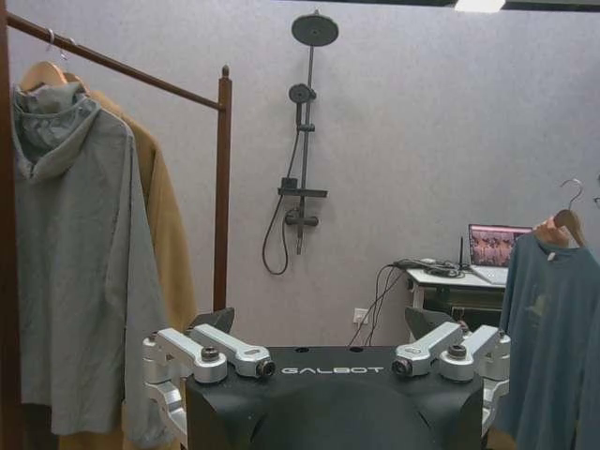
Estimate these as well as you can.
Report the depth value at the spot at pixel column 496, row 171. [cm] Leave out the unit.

213

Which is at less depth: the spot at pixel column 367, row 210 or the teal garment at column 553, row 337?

teal garment at column 553, row 337

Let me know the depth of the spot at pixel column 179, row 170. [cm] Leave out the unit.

219

